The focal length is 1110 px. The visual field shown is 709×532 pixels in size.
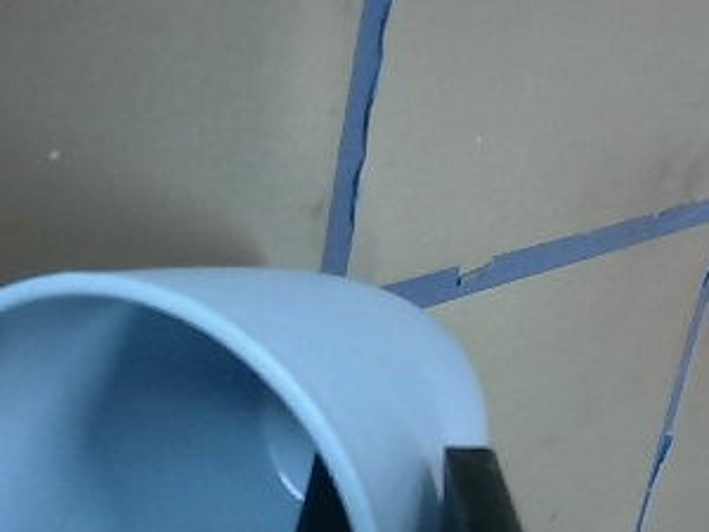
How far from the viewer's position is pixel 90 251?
0.673 ft

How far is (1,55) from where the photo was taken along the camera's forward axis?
17.6cm

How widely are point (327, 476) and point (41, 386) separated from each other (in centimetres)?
6.7

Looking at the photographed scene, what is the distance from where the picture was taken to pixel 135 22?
0.20 m

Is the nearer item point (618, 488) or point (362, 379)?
point (362, 379)

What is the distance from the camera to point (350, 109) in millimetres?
248

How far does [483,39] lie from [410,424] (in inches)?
5.44

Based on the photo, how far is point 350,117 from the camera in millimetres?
249

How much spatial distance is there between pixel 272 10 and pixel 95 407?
0.278 feet

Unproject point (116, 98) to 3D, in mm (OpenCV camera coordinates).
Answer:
(-43, -30, 197)

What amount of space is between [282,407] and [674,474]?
314 millimetres

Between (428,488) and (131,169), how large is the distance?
3.30 inches

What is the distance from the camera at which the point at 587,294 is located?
37.4cm

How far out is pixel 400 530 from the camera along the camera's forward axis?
0.485ft

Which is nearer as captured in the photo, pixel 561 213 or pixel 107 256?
pixel 107 256

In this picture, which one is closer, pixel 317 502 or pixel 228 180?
pixel 317 502

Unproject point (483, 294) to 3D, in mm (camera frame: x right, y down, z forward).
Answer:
(37, 8, 321)

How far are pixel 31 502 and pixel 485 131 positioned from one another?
157 mm

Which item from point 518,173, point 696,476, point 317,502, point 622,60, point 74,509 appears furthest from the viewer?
point 696,476

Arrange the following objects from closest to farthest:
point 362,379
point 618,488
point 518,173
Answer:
point 362,379 → point 518,173 → point 618,488

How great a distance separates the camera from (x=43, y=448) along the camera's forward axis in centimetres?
19.1

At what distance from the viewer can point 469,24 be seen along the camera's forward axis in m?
0.27

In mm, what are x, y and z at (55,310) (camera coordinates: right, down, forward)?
(-49, 7, 179)
